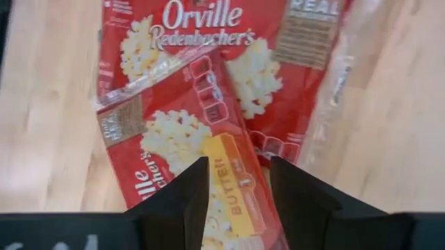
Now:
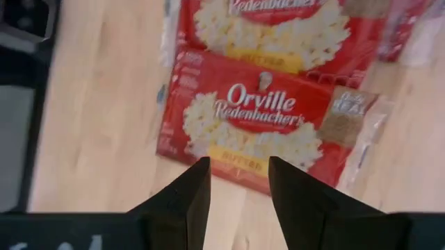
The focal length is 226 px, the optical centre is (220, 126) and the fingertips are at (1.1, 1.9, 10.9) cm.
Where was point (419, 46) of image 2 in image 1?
out of view
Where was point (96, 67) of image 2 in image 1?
[49, 14]
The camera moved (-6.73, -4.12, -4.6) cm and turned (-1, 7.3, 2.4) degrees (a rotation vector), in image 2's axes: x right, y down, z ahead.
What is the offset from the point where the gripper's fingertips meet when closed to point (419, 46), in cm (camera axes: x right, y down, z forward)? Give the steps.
Same point in image 1: out of view, so can't triangulate
Depth by eye ≈ 17.4 cm
Right of the camera ≈ 15.5 cm
Down from the camera ≈ -6.3 cm
Offset = (right, down, depth) − fingertips = (15.5, -6.3, 17.4) − (1.1, 1.9, 10.9) = (14.4, -8.2, 6.5) cm
Between the fingers? no
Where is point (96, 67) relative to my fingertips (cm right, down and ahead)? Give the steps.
Same point in image 1: (49, 14)
Lens distortion: small
With the camera's turn undone = (49, 14) rotated by (1, -7.3, -2.4) degrees = (-9, 4)
Shift in x = -9 − 96 = -105 px
Pixels from centre = -9 − 220 = -229 px
Depth = (focal length × move right − pixels from centre × move ahead) ÷ shift = (226 × (-6.73) − (-229) × (-4.6)) ÷ (-105) = (-1520.98 − 1053.4) ÷ (-105) = -2574.38 ÷ (-105) = 24.5 cm
Right of the camera ≈ -13.6 cm
Down from the camera ≈ -6.5 cm
Offset = (right, down, depth) − fingertips = (-13.6, -6.5, 24.5) − (1.1, 1.9, 10.9) = (-14.7, -8.4, 13.6) cm
Between the fingers? no
